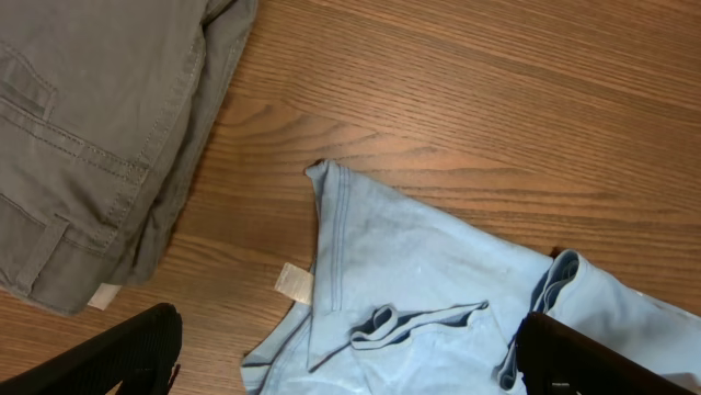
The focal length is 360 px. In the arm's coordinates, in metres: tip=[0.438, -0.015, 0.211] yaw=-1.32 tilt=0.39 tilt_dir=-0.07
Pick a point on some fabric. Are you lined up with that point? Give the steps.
Fabric: pixel (117, 66)
Spot straight below the gripper: (319, 217)
Gap right in the image: about -0.115 m
Gap up in the image: about 0.098 m
Image right, in the arm's axes = (cos(yaw), sin(yaw)) = (cos(-1.32), sin(-1.32)) = (0.248, -0.969)
Image up, in the arm's axes = (-sin(yaw), cos(yaw)) = (0.969, 0.248)
Move = gap right * image right + gap up * image up = -0.115 * (0.248, -0.969) + 0.098 * (0.969, 0.248) = (0.066, 0.136) m
New position = tip + move = (0.438, -0.015) + (0.066, 0.136) = (0.504, 0.121) m
Distance to move = sqrt(0.066^2 + 0.136^2) = 0.151 m
Lined up (within 0.02 m)? 0.151 >= 0.02, so no
